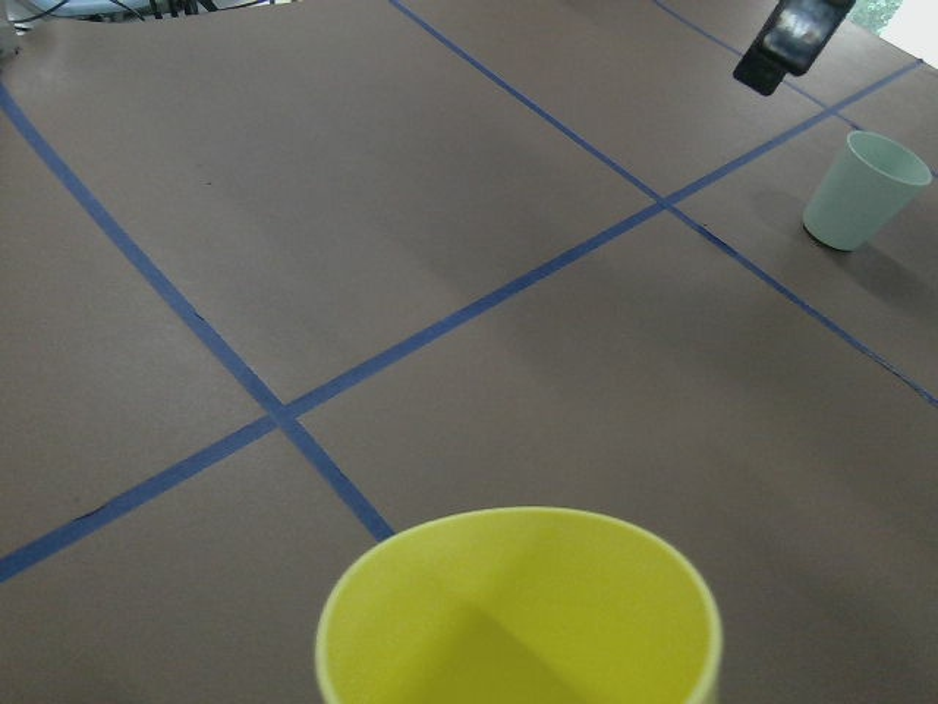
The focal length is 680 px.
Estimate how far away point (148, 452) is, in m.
0.33
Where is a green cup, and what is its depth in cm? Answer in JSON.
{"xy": [874, 176], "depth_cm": 55.4}
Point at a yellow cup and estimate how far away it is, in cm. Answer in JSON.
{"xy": [532, 605], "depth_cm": 16.3}
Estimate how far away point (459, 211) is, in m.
0.52
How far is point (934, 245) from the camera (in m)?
0.68
